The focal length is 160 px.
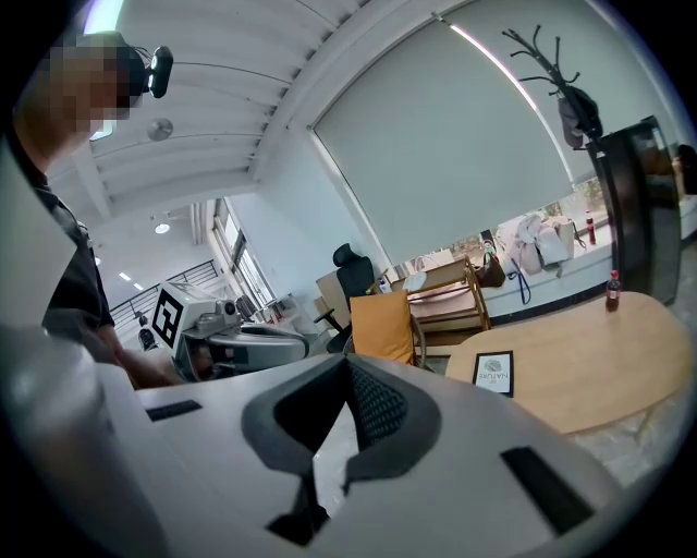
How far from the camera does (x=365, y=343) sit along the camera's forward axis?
904 mm

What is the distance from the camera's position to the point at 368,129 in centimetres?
121.1

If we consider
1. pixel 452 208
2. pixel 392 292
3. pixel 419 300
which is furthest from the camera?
pixel 419 300

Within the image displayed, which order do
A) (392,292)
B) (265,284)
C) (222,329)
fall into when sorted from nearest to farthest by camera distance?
(222,329) → (392,292) → (265,284)

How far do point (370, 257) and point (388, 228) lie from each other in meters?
0.343

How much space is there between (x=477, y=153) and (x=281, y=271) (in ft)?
9.330

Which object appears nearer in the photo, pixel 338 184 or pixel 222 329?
pixel 222 329

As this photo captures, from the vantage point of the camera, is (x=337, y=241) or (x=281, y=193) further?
(x=281, y=193)

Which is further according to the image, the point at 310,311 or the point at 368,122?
the point at 310,311

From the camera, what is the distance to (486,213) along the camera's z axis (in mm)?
998

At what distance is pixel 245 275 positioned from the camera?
15.434ft

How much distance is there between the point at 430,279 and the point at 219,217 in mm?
6406

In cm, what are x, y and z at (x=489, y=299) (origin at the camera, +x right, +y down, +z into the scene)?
(108.1, 17.7, 103.7)

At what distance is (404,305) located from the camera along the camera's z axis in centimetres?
80.3

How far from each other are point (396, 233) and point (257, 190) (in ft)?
7.018

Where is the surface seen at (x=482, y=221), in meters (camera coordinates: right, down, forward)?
(1.040, -0.422, 1.039)

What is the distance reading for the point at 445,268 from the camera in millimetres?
1060

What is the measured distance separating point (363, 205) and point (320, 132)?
992mm

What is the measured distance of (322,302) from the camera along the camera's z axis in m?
2.243

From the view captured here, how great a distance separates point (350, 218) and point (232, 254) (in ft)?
15.973

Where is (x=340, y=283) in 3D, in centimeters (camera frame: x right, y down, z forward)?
(-9.7, 8.8, 186.7)

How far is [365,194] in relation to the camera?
153.1 cm

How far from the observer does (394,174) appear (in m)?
1.292
